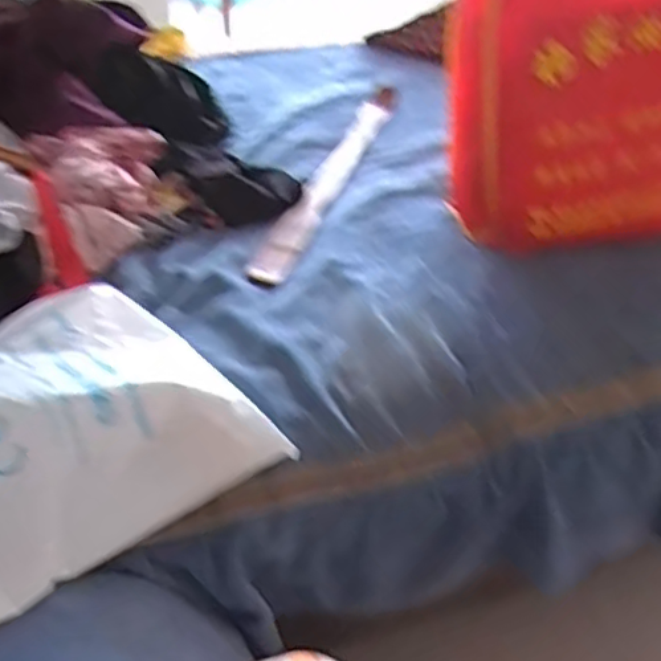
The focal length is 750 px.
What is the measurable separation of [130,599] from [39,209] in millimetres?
432

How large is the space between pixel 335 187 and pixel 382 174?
0.217ft

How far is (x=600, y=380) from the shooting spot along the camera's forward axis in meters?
0.652

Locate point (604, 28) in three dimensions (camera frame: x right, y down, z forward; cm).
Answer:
(24.1, -26.5, 66.9)

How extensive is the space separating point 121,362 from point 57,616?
202 millimetres

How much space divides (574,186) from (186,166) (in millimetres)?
422

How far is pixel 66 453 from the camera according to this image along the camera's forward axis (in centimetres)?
51.2

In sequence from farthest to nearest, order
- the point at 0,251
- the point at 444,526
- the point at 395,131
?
the point at 395,131 → the point at 0,251 → the point at 444,526

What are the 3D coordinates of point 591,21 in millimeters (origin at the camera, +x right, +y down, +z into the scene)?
(227, -269, 664)

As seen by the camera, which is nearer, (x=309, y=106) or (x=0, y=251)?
(x=0, y=251)

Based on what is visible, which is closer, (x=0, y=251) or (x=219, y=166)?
(x=0, y=251)

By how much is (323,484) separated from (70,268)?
35.3 cm

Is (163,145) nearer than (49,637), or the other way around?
(49,637)

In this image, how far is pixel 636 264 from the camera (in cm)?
76.3

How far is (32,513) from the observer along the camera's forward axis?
49.7 centimetres

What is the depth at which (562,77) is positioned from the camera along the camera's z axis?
0.691m

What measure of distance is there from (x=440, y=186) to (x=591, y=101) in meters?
0.228

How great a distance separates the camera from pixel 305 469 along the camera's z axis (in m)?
0.584

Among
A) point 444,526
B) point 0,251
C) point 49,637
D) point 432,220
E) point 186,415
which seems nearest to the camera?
point 49,637

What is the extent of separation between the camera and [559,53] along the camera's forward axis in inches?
26.68

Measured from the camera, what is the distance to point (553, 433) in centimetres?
61.6

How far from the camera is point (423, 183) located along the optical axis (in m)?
0.913

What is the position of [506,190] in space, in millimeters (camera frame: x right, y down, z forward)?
(178, -142, 768)
